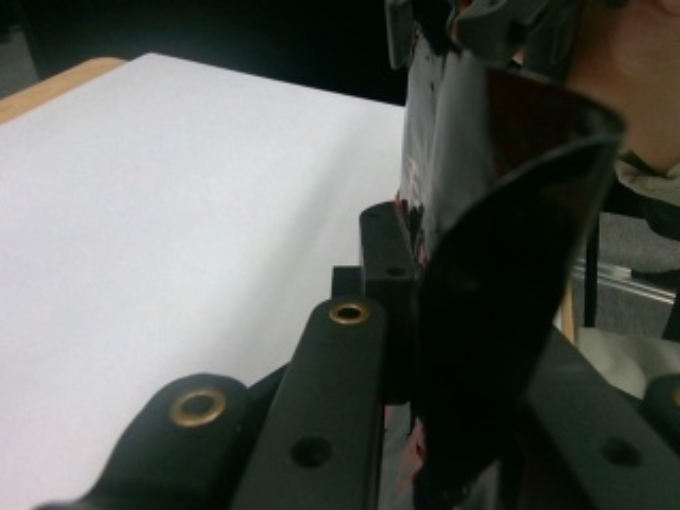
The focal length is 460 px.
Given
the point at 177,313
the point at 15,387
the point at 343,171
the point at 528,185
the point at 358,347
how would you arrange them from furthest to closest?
the point at 343,171 → the point at 177,313 → the point at 15,387 → the point at 358,347 → the point at 528,185

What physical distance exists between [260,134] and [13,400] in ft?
0.996

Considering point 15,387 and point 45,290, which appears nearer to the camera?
point 15,387

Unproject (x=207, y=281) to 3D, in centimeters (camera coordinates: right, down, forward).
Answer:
(-8.8, 1.8, 31.5)

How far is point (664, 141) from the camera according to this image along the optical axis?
0.258 meters

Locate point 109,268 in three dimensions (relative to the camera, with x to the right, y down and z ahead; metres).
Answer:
(-0.154, 0.009, 0.319)

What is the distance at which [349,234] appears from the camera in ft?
1.182

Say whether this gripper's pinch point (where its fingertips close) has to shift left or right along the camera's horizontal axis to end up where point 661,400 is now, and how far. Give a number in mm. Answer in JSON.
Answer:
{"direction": "right", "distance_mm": 30}

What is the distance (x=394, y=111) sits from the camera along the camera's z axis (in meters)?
0.521

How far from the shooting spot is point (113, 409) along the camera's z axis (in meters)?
0.246

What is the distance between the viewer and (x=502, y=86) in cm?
4.7

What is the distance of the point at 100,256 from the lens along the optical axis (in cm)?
32.7

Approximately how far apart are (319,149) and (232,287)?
0.193 meters

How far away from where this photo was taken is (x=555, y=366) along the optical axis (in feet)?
0.208

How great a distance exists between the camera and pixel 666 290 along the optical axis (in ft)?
4.208

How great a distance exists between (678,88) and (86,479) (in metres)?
0.350

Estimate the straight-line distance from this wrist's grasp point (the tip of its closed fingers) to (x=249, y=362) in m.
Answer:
0.188

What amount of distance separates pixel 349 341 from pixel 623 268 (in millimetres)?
1590

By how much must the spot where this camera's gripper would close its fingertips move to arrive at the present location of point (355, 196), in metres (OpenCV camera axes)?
(0.003, -0.046, 0.291)

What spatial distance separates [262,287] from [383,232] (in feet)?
0.707

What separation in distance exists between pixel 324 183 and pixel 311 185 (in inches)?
0.48

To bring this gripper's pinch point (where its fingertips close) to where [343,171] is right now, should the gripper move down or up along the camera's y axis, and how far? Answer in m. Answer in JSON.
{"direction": "up", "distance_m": 0.072}

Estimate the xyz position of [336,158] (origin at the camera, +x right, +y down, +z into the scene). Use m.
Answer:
(-0.002, -0.092, 0.440)

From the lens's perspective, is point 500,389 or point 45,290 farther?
point 45,290

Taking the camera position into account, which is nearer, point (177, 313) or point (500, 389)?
point (500, 389)

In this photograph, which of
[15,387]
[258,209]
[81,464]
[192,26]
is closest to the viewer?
[81,464]

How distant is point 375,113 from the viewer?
51.4cm
